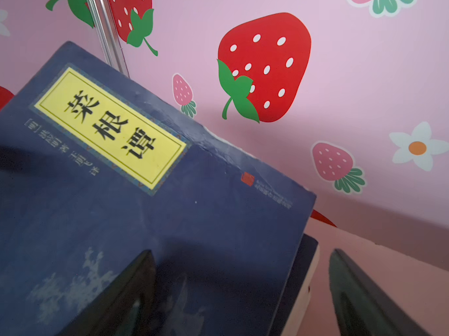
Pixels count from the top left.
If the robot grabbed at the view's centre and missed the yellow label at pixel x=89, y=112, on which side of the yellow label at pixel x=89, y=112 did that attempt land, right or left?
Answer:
Right.
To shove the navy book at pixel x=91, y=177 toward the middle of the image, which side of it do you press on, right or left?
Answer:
Left.
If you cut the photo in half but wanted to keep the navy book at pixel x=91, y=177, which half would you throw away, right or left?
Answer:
Right.
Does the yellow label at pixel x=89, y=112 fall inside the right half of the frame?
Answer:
No.
